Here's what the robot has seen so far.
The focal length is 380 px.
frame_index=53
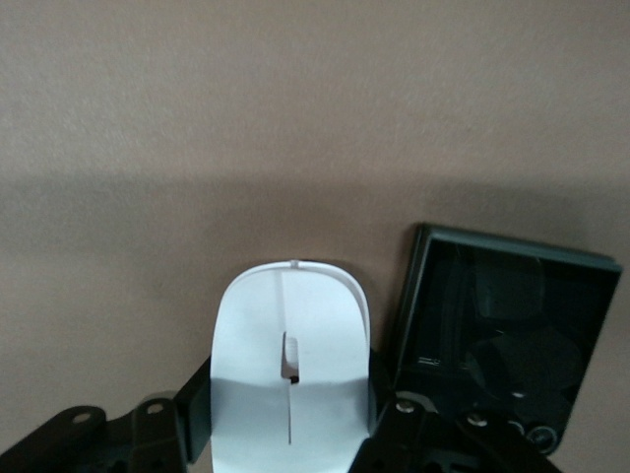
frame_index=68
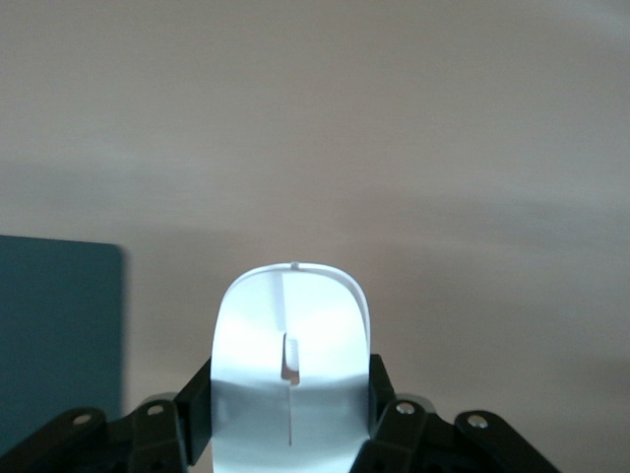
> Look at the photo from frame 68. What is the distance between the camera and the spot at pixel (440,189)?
Approx. 28.1 centimeters
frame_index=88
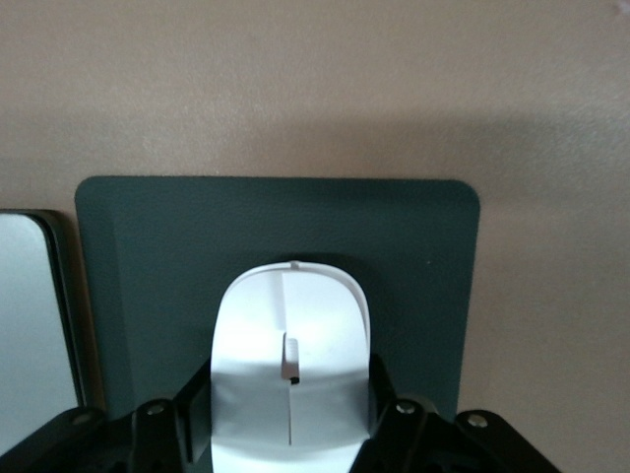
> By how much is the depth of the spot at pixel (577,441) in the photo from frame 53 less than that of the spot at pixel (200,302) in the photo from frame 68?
13.4 centimeters
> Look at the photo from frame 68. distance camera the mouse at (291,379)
Approx. 14.0 centimeters
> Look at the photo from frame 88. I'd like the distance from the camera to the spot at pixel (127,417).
Approx. 11.7 centimeters
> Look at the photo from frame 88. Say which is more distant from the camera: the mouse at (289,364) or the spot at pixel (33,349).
The spot at pixel (33,349)
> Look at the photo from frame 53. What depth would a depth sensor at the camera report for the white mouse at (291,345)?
Approx. 13.6 centimeters
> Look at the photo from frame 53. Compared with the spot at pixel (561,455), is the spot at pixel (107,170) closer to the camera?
Yes
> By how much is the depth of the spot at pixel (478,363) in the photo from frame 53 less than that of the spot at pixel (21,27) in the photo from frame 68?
13.3 centimeters
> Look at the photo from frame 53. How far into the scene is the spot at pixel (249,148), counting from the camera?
Approx. 13.8 centimeters
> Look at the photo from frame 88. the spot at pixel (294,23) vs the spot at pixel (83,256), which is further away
The spot at pixel (83,256)
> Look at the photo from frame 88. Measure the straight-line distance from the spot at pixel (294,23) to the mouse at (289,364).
Approx. 12.1 centimeters
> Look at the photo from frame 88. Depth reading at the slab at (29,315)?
Approx. 15.4 centimeters
